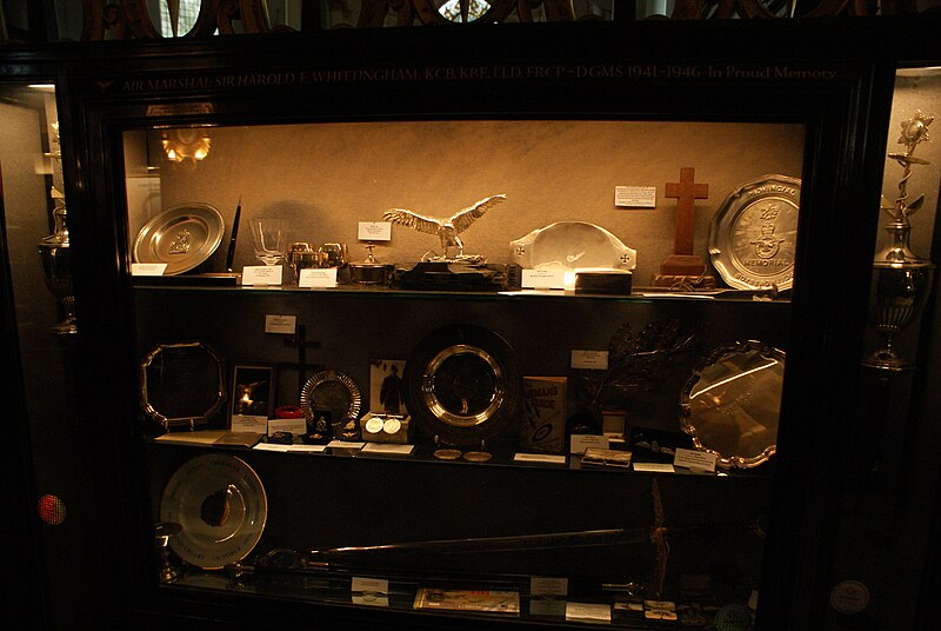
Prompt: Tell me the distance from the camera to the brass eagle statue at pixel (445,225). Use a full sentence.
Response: The camera sees the brass eagle statue at pixel (445,225) at a depth of 187 cm.

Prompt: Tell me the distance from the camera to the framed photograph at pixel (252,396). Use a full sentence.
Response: The camera sees the framed photograph at pixel (252,396) at a depth of 202 cm.

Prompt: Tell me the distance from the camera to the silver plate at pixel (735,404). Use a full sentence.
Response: The camera sees the silver plate at pixel (735,404) at a depth of 179 cm.

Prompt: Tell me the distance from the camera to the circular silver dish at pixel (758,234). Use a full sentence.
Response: The camera sees the circular silver dish at pixel (758,234) at a depth of 181 cm.

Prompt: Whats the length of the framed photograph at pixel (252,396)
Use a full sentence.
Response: Tip to tip, the framed photograph at pixel (252,396) measures about 18 cm.

